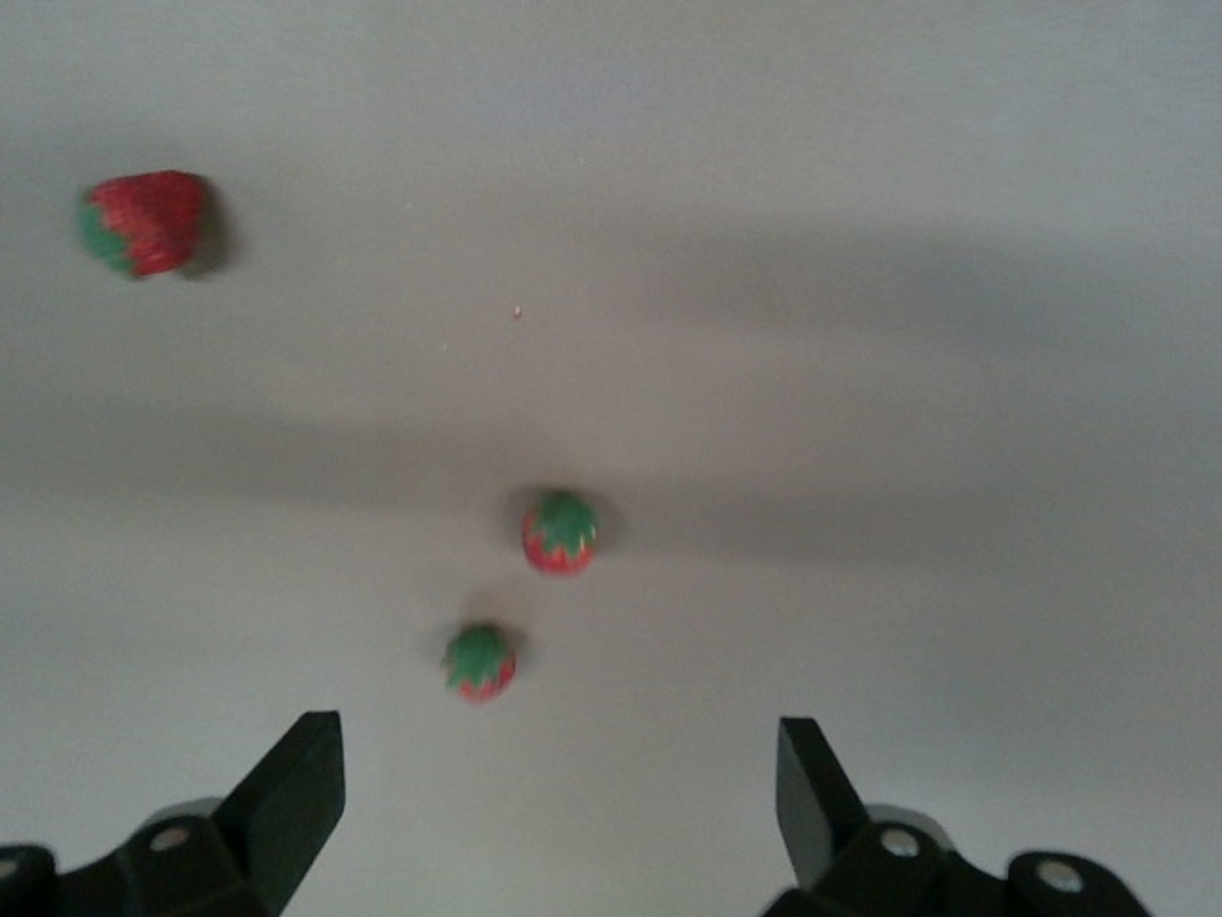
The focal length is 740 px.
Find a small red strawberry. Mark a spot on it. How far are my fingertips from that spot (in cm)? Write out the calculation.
Where the fingertips would meet: at (567, 730), depth ~ 16.4 cm
Small red strawberry: at (482, 663), depth ~ 31.7 cm
Ahead = object depth - fingertip depth = 31.7 - 16.4 = 15.3 cm
Right of the fingertips ~ -4.7 cm
Down from the fingertips ~ 2.7 cm
Straight-line distance = sqrt(ahead**2 + right**2 + down**2) = sqrt(15.3**2 + (-4.7)**2 + 2.7**2) = 16.2 cm
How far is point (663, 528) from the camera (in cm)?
31.2
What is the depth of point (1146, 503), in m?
0.310
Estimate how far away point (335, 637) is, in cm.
33.6
